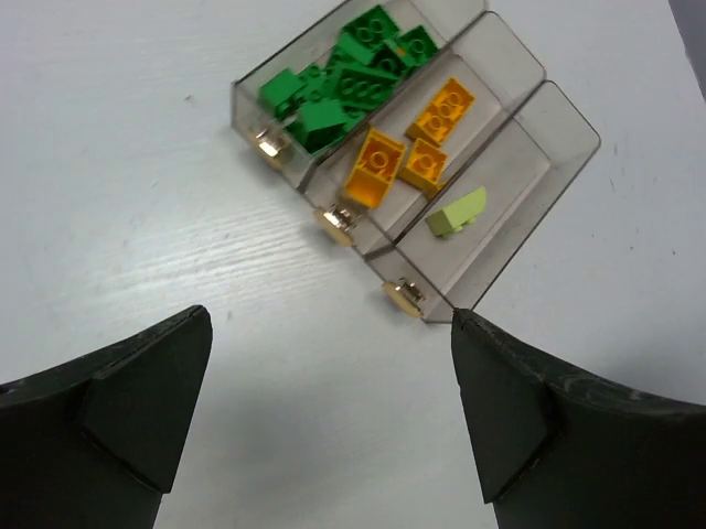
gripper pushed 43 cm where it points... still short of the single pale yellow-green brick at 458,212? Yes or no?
No.

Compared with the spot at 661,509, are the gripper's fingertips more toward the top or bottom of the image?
Top.

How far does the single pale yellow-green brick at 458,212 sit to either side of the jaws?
100 mm right.

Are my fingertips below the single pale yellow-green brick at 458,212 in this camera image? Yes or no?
Yes.

